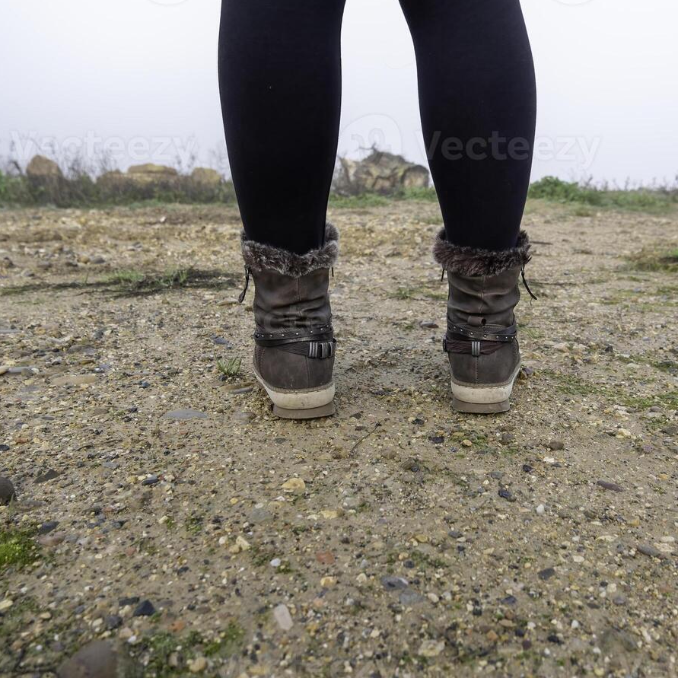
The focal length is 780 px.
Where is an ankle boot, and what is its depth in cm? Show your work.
Location: (294, 326)
Endpoints: (284, 249), (300, 419)
Apparent size = sqrt((300 - 284)^2 + (419 - 249)^2) = 171 px
True size: about 22.2 cm
Depth = focal length * true size / apparent size = 780 * 22.2 / 171 = 101.3 cm
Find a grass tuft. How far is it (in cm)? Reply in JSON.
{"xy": [3, 553], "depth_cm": 80.2}
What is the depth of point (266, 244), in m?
1.002
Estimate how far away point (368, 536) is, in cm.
82.7
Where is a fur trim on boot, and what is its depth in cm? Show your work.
Location: (291, 258)
Endpoints: (243, 260), (338, 250)
Apparent size = sqrt((338 - 243)^2 + (260 - 250)^2) = 96 px
True size: about 12.1 cm
Depth = focal length * true size / apparent size = 780 * 12.1 / 96 = 98.3 cm
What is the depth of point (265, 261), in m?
0.999
